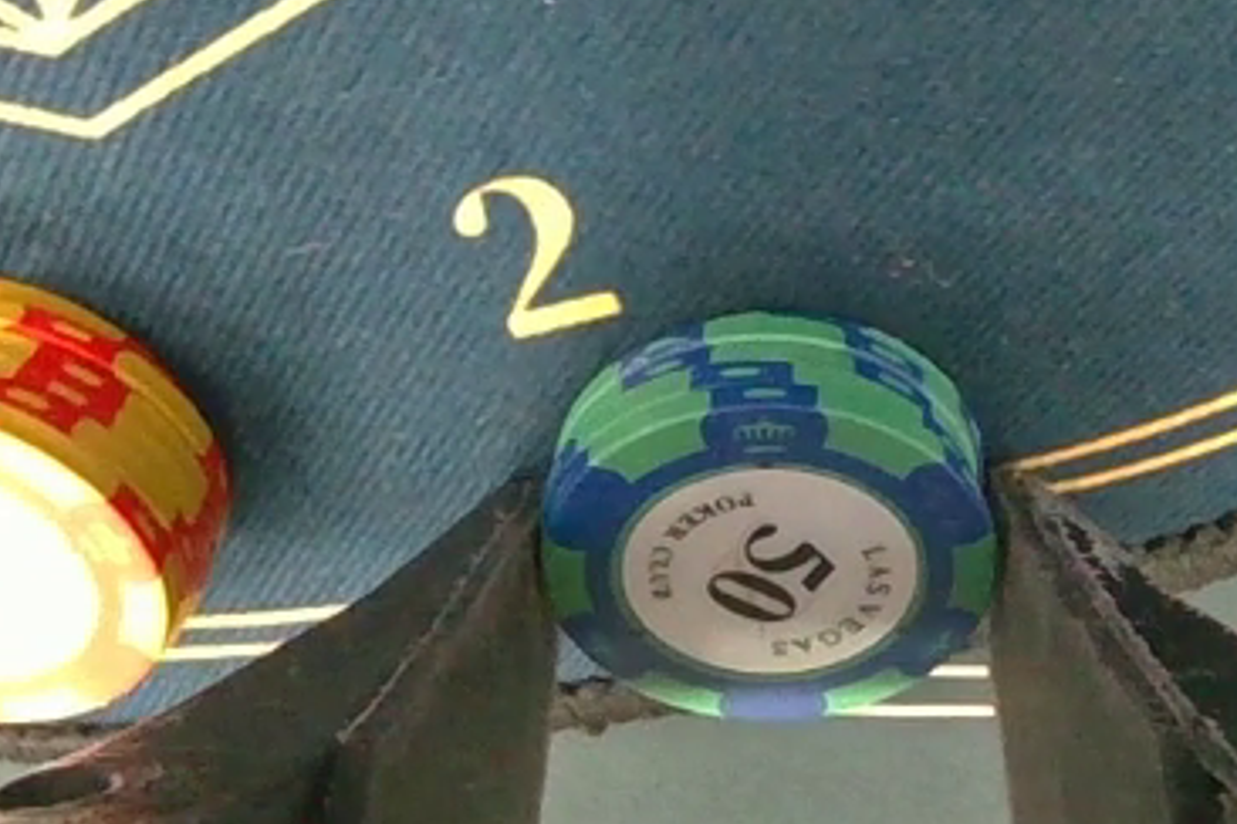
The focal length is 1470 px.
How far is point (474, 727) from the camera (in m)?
0.101
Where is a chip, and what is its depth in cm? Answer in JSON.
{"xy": [765, 511], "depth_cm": 12.9}
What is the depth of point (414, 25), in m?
0.116
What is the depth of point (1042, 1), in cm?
11.4
